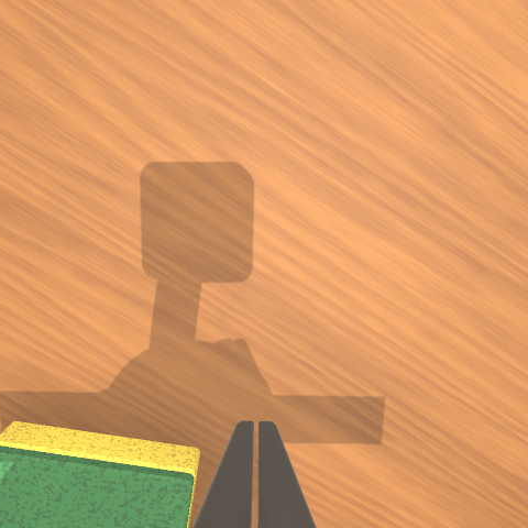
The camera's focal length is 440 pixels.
For the fingertips to meet the sponge @ (84, 481), what sideways, vertical and forward/back shift is required?
7 centimeters to the left; 7 centimeters down; 7 centimeters forward
Where does pixel (180, 227) lie vertically with respect to the gripper's line of approach, according to the wrist camera?
3 centimeters up
How far back from the lens is pixel (83, 72)?
~17 centimeters
